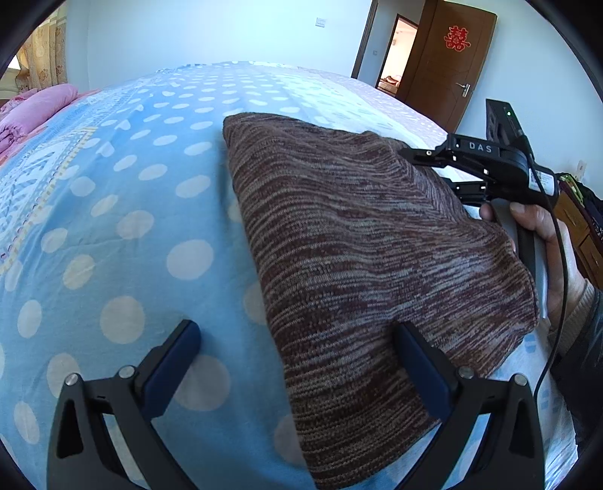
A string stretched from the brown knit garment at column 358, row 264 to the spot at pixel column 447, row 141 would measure 6.1 inches.
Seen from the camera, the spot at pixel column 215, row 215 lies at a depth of 6.0 inches.
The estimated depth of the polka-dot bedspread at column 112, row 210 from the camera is 5.6 inches.
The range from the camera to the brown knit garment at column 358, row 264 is 4.0 inches.
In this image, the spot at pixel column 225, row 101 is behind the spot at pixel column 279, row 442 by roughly 9.5 inches.
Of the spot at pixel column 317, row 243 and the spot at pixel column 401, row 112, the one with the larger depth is the spot at pixel column 401, row 112.
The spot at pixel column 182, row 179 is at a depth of 6.8 inches.
